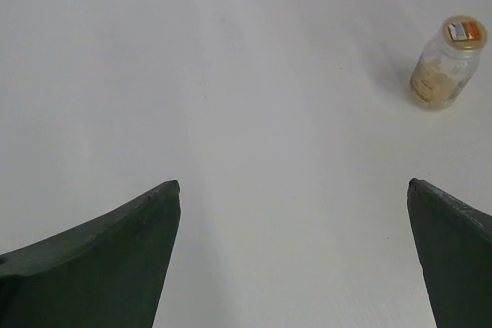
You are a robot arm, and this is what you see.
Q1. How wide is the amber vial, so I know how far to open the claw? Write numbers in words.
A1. Five centimetres

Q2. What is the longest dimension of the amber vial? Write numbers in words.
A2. Ten centimetres

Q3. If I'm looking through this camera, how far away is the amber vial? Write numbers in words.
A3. Thirty-three centimetres

